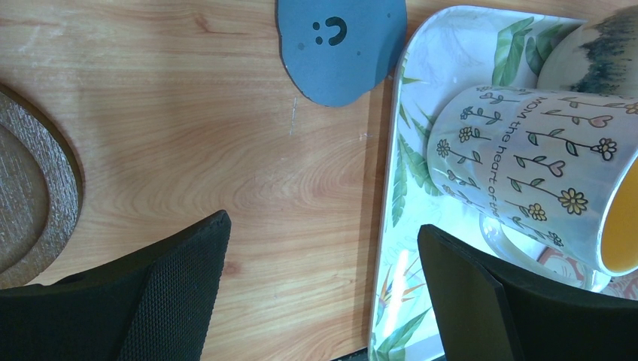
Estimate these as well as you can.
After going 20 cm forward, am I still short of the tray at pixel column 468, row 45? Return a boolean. false
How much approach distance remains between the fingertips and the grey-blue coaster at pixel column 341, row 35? 103 mm.
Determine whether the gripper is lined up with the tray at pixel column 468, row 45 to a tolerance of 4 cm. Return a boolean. false
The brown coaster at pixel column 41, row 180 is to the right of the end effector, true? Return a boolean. false
